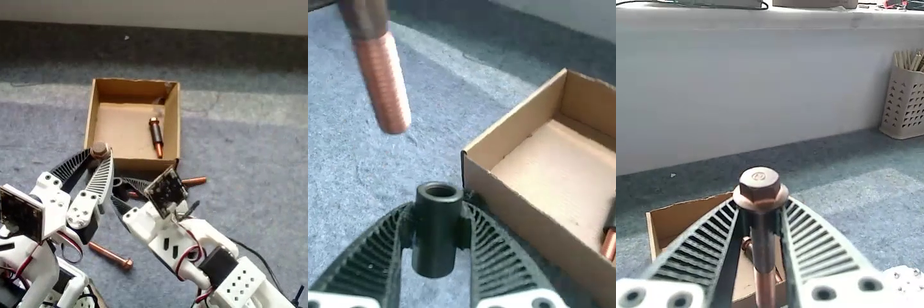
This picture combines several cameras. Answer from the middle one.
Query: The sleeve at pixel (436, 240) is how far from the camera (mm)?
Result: 116 mm
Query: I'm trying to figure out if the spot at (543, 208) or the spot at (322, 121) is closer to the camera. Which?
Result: the spot at (543, 208)
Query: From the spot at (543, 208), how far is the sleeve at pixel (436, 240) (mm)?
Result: 155 mm
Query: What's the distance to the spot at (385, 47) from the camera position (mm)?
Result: 71 mm
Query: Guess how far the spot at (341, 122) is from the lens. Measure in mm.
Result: 336 mm
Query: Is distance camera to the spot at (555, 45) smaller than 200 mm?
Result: no
